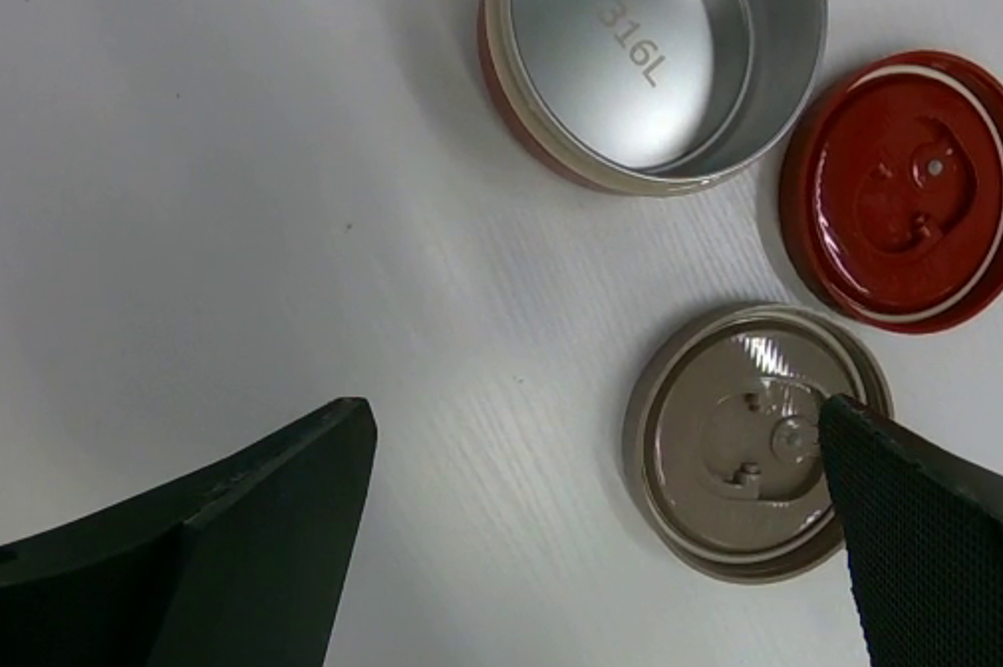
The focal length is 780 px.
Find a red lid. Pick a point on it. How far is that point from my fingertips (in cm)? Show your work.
Where the fingertips would meet: pixel (589, 417), depth ≈ 14.9 cm
Red lid: pixel (912, 165), depth ≈ 33.0 cm
Ahead = object depth − fingertip depth = 33.0 − 14.9 = 18.1 cm
Right of the fingertips ≈ 13.9 cm
Down from the fingertips ≈ -8.4 cm
Straight-line distance = √(ahead² + right² + down²) = √(18.1² + 13.9² + (-8.4)²) = 24.3 cm
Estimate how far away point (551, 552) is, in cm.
30.8
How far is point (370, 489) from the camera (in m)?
0.287
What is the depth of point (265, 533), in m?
0.103
